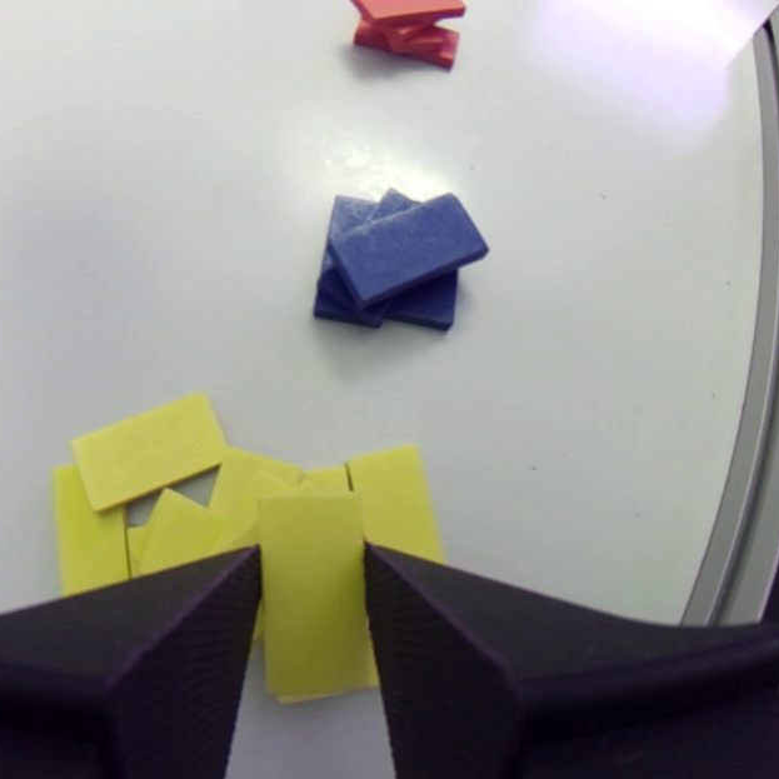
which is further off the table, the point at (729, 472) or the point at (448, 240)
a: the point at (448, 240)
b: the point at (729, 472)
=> a
